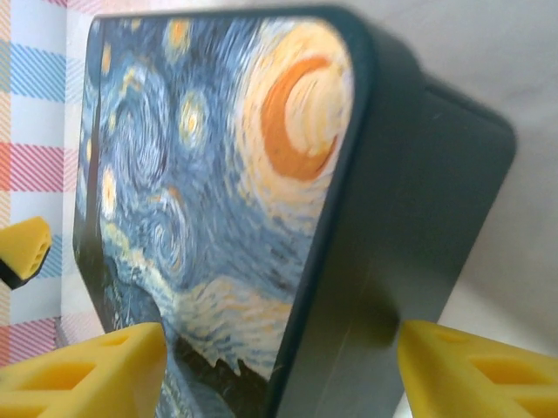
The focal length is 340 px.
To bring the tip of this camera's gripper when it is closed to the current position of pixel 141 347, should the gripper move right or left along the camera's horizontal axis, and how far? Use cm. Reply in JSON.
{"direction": "left", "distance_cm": 3.3}

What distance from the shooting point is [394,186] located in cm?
6.4

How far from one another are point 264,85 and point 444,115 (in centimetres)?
3.5

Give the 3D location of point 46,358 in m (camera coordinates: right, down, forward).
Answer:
(-0.048, 0.031, 0.071)

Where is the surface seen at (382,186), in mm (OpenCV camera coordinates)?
(19, -4, 61)

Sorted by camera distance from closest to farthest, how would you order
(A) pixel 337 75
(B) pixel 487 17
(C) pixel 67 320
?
(A) pixel 337 75 < (B) pixel 487 17 < (C) pixel 67 320

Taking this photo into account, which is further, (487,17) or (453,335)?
(487,17)

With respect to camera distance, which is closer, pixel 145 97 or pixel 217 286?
pixel 217 286

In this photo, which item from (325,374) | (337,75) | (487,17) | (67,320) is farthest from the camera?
(67,320)

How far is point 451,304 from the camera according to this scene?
0.111 m

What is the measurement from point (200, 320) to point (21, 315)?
2.555 feet

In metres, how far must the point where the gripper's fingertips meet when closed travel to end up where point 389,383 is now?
0.040

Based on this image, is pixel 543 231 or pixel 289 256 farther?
pixel 543 231

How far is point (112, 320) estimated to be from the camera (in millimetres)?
141

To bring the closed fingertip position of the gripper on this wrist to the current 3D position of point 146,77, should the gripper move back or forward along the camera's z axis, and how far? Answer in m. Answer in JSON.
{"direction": "forward", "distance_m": 0.018}

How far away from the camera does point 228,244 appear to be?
3.05 inches

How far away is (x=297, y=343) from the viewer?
0.064 m

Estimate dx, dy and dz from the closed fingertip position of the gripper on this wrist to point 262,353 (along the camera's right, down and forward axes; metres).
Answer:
(-0.004, -0.006, -0.024)

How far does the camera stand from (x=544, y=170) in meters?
0.092

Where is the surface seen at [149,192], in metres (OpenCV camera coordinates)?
(-0.040, -0.006, 0.109)

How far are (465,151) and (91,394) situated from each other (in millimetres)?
90

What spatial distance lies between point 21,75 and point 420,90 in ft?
2.530

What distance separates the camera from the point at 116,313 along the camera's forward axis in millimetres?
137

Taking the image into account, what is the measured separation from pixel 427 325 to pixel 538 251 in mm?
40

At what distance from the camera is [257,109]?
0.069 m

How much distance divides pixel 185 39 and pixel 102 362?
80 mm

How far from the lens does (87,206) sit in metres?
0.168
